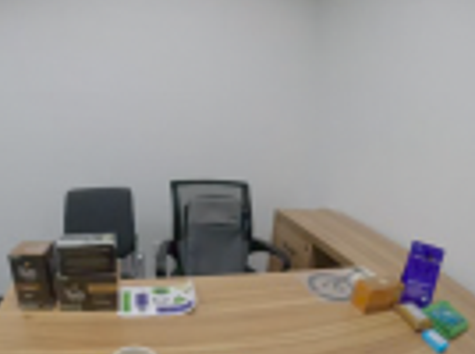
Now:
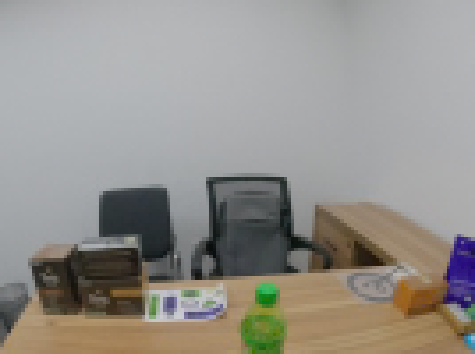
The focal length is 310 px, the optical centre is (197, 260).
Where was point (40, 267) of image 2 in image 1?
[19, 261]
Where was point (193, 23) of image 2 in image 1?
[168, 27]
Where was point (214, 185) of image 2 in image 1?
[178, 188]
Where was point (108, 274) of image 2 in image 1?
[84, 270]
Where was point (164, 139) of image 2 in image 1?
[131, 141]
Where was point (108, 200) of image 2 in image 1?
[73, 199]
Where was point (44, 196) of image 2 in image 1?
[10, 192]
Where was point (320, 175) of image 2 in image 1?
[281, 181]
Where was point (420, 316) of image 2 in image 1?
[377, 314]
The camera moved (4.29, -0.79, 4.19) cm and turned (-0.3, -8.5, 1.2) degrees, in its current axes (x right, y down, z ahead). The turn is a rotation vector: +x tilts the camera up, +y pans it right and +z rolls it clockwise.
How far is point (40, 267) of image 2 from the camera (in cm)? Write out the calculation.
In image 1: (19, 261)
Lens distortion: too large to triangulate
Depth by eye ≈ 63.5 cm
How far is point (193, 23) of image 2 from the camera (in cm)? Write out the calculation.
In image 1: (168, 27)
Lens distortion: too large to triangulate
Depth by eye ≈ 141.1 cm
